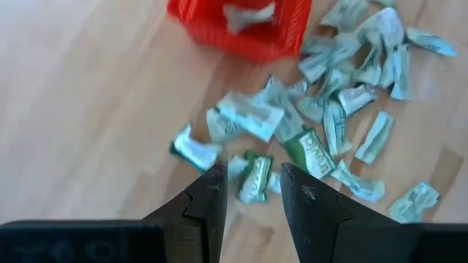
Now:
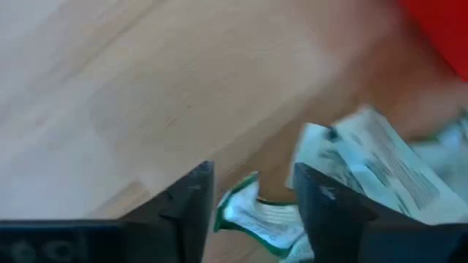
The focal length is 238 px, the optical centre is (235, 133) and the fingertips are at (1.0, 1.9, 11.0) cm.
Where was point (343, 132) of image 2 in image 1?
[221, 106]
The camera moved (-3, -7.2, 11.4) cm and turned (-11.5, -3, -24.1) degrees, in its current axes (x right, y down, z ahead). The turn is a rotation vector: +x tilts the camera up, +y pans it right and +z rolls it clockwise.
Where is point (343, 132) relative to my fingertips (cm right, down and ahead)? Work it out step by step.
In image 1: (221, 106)
Lens distortion: small
Without the rotation = (221, 106) rotated by (11.5, 3, 24.1) degrees = (256, 56)
Shift in x = 256 - 343 = -87 px
Pixels from centre = 256 - 235 = 21 px
Depth = (focal length * move right - pixels from centre * move ahead) / shift = (238 * (-3) - 21 * 11.4) / (-87) = (-714 - 239.4) / (-87) = -953.4 / (-87) = 11.0 cm
Right of the camera = (x - centre x) * depth / focal length = (343 - 235) * 11.0 / 238 = 5.0 cm
Down from the camera = (y - centre y) * depth / focal length = (132 - 133) * 11.0 / 238 = 0.0 cm
From the fingertips = (right, down, depth) - fingertips = (5.0, 0.0, 11.0) - (1.0, 1.9, 11.0) = (4.0, -1.9, 0.0) cm
Between the fingers? no
